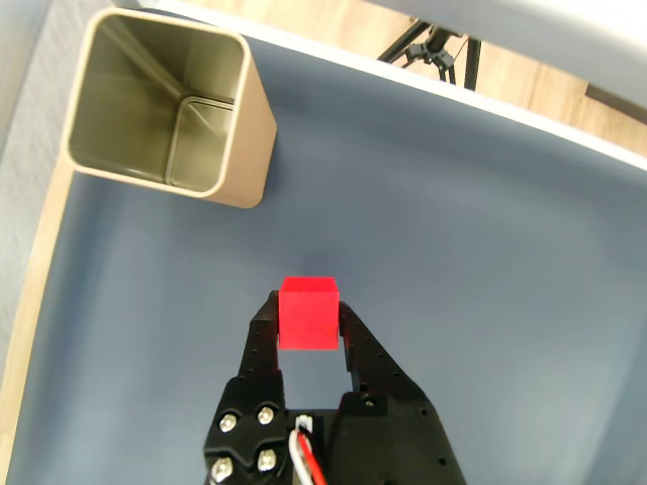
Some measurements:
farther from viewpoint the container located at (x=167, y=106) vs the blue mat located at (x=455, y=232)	The blue mat.
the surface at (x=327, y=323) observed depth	14 centimeters.
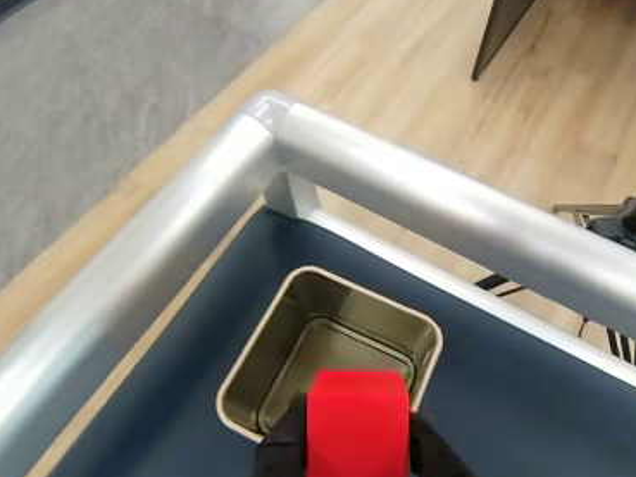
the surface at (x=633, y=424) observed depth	22 centimeters.
